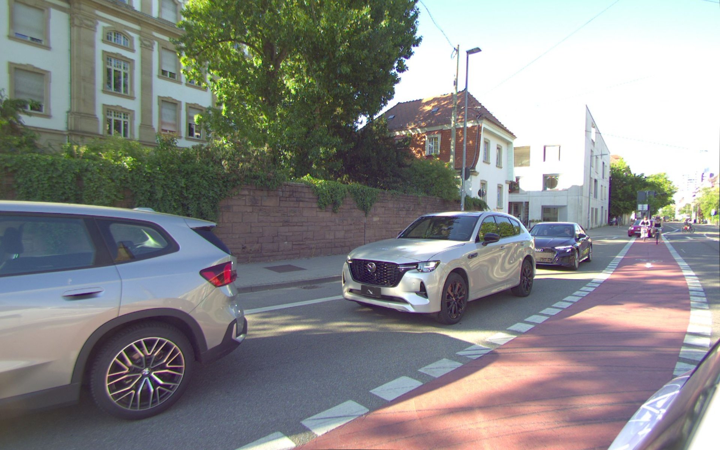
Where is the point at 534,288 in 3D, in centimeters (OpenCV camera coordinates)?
(391, 142, 812)

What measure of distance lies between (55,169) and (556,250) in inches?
509

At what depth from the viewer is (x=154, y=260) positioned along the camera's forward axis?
116 inches

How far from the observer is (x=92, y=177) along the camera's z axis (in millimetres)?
8377

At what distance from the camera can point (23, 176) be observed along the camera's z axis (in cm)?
773

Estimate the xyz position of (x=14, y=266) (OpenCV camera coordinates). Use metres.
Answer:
(-2.79, 0.36, 3.05)

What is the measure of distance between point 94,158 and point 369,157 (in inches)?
489

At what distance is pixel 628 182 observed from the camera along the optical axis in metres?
67.9

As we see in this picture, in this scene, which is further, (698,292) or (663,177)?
(663,177)

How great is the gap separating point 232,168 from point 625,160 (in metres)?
77.7

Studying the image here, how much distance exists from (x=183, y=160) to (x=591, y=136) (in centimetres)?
4678

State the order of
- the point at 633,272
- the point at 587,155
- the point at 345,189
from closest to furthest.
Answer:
the point at 633,272
the point at 345,189
the point at 587,155

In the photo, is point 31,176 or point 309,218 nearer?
point 31,176

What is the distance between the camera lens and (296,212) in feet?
39.5

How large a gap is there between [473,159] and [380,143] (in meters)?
9.79

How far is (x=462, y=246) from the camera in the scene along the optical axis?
5.72 m

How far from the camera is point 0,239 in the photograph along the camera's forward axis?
8.62 ft

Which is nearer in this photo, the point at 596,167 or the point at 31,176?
the point at 31,176

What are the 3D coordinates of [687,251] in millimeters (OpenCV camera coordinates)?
(14485, 1302, 16198)

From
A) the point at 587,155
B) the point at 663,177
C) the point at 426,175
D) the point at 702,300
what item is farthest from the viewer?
the point at 663,177

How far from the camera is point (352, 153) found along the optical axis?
694 inches

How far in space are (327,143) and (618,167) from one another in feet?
231

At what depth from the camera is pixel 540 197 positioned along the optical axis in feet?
145
